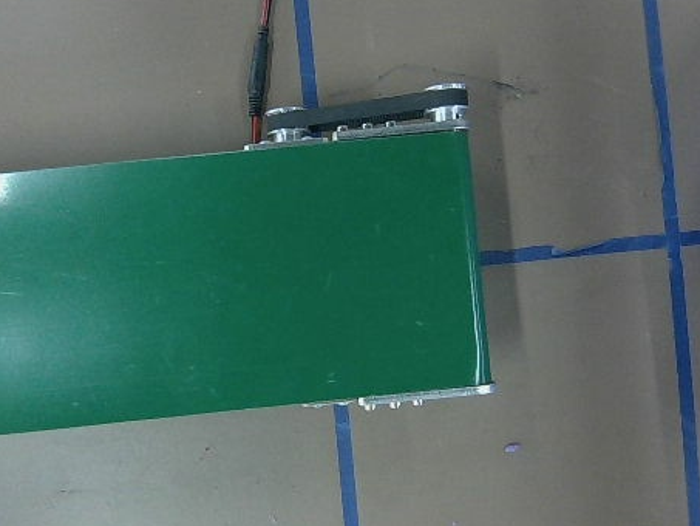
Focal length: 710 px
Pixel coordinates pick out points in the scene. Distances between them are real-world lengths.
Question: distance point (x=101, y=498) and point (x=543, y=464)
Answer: about 30.0cm

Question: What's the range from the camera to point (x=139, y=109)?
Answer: about 47.7cm

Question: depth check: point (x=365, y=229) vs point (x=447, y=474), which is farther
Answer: point (x=447, y=474)

